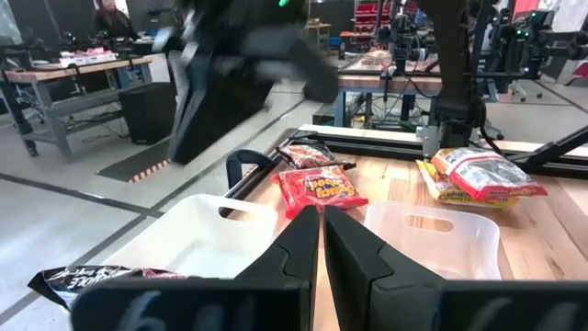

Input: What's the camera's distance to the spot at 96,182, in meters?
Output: 2.50 meters
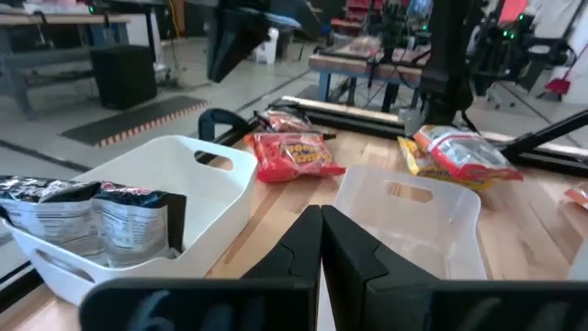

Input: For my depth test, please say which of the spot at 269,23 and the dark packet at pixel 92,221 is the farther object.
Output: The spot at 269,23
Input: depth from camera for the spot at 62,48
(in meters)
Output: 3.13 meters
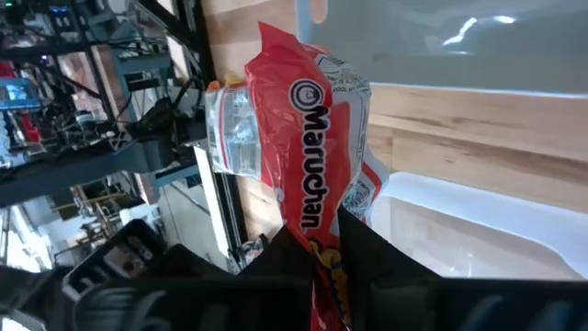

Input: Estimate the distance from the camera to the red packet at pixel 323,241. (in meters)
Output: 0.08 meters
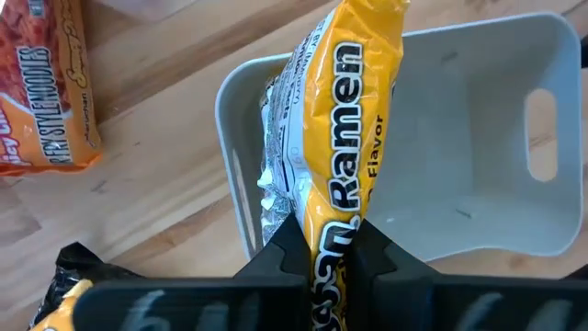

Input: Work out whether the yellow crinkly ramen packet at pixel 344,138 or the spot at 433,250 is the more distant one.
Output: The spot at 433,250
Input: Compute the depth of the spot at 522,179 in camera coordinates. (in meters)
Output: 0.20 meters
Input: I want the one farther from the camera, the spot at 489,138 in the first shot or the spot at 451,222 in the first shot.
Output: The spot at 489,138 in the first shot
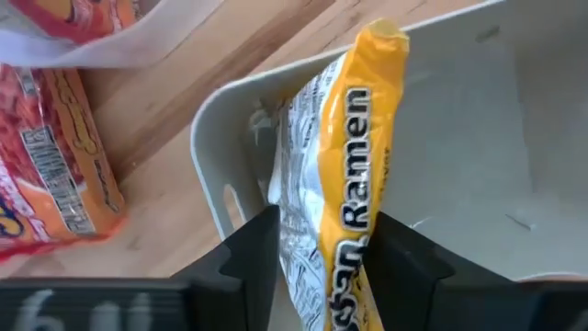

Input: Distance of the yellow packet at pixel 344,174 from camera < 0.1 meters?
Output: Yes
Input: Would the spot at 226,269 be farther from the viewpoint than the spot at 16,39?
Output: No
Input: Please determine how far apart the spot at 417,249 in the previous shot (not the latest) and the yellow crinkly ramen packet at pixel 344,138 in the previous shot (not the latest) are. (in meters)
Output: 0.18 meters
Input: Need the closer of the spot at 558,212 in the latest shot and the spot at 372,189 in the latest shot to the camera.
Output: The spot at 372,189 in the latest shot
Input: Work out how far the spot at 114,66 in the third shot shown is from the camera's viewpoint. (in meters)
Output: 1.28 meters
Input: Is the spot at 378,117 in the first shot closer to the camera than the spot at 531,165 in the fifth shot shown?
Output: No
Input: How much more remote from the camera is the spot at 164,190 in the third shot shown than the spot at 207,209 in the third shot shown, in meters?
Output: 1.23 meters
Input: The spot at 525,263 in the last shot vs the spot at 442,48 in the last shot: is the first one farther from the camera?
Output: Yes
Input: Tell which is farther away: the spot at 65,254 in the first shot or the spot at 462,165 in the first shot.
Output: The spot at 65,254 in the first shot
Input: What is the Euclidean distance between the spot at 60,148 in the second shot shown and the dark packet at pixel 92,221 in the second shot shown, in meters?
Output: 2.64 meters
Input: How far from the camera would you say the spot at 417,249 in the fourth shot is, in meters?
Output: 0.22 meters
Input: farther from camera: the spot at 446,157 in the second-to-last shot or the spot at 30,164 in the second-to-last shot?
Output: The spot at 446,157 in the second-to-last shot
